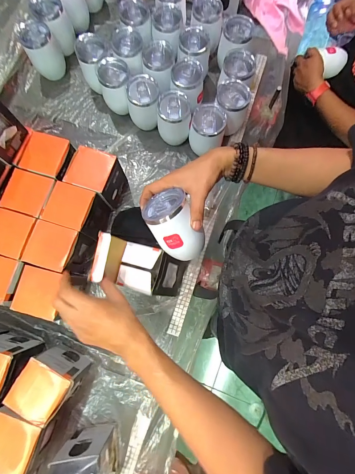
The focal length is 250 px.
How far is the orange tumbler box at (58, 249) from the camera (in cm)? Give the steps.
Endpoints: (32, 231), (93, 251)
Real span: about 14.6 cm
Span in the image = sqrt((93 - 32)^2 + (251 - 231)^2) = 64 px
Depth = focal length * real span / span in the image = 250 * 14.6 / 64 = 57.0 cm
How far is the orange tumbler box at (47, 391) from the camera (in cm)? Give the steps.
Endpoints: (71, 349), (22, 419)
Real span: about 17.1 cm
Span in the image = sqrt((71 - 22)^2 + (419 - 349)^2) = 85 px
Depth = focal length * real span / span in the image = 250 * 17.1 / 85 = 50.3 cm
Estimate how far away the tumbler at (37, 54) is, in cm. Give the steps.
Endpoints: (25, 20), (60, 79)
Real span: about 18.5 cm
Span in the image = sqrt((60 - 25)^2 + (79 - 20)^2) = 69 px
Depth = focal length * real span / span in the image = 250 * 18.5 / 69 = 67.0 cm
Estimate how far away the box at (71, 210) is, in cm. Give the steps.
Endpoints: (48, 198), (108, 221)
Real span: about 15.0 cm
Span in the image = sqrt((108 - 48)^2 + (221 - 198)^2) = 64 px
Depth = focal length * real span / span in the image = 250 * 15.0 / 64 = 58.6 cm
